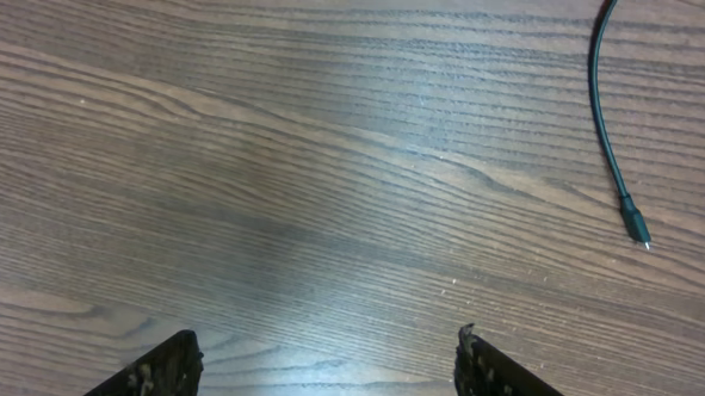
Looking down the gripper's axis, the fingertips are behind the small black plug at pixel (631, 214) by 6.5 in.
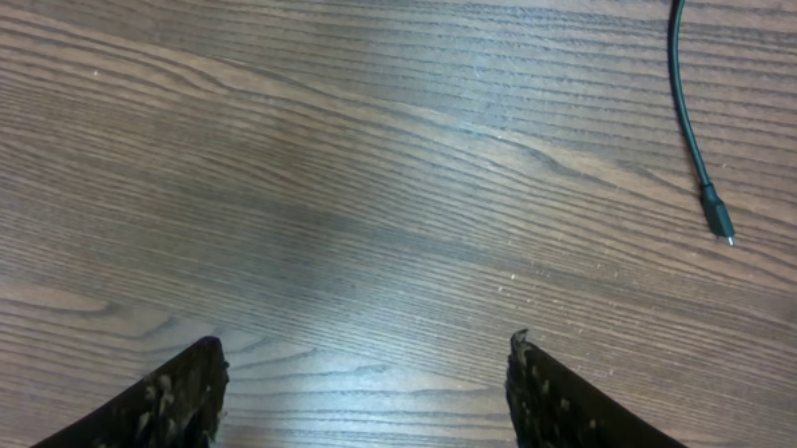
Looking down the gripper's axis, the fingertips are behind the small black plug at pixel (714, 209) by 6.4 in.
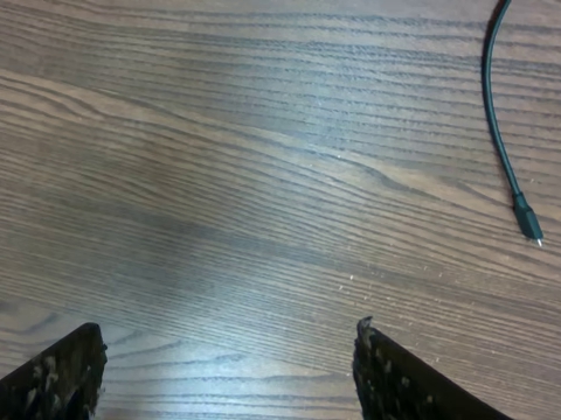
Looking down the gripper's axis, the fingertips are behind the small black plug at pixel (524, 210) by 6.5 in.
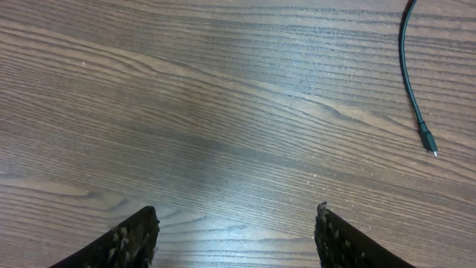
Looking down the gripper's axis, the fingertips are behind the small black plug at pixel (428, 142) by 6.4 in.
